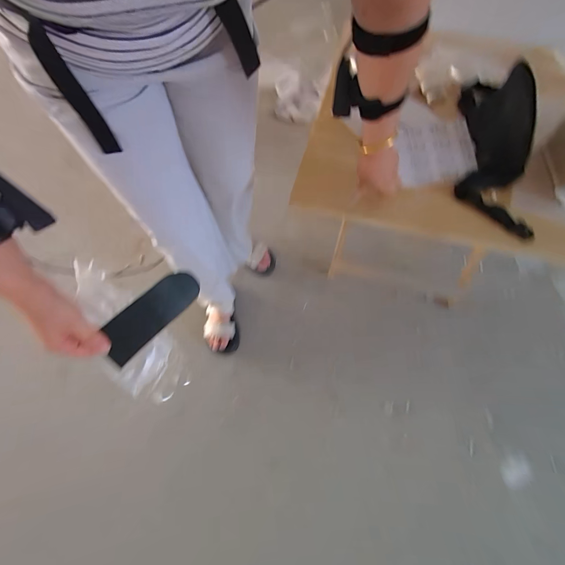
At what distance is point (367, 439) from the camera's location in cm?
87.0

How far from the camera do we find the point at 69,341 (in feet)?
1.201

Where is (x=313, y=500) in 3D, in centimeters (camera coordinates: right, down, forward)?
(8.8, 62.0, 79.0)

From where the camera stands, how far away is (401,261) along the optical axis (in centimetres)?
119.2

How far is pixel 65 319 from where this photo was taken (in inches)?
14.18

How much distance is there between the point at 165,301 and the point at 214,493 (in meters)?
0.690

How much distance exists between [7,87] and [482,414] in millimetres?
1957

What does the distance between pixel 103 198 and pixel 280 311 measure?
936 mm

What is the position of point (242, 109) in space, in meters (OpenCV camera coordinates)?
(-0.077, -0.339, 0.543)

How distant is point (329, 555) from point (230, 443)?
382 mm

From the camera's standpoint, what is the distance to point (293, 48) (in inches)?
80.50

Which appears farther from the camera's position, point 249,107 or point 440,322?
point 440,322

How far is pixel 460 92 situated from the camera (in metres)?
0.797

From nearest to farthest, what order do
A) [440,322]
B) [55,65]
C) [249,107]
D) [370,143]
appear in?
[55,65]
[370,143]
[249,107]
[440,322]

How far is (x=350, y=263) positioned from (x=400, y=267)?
222 millimetres

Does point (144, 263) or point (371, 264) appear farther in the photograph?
point (371, 264)

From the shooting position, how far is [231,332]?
0.947m

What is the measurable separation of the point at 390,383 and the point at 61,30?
4.038ft

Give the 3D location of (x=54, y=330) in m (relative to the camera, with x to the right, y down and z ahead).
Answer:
(-0.288, 0.061, 0.351)

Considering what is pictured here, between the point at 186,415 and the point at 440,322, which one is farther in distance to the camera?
the point at 440,322

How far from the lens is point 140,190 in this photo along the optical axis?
58.6cm

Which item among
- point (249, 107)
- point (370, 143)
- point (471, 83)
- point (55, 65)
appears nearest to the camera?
point (55, 65)

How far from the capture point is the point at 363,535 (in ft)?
2.401
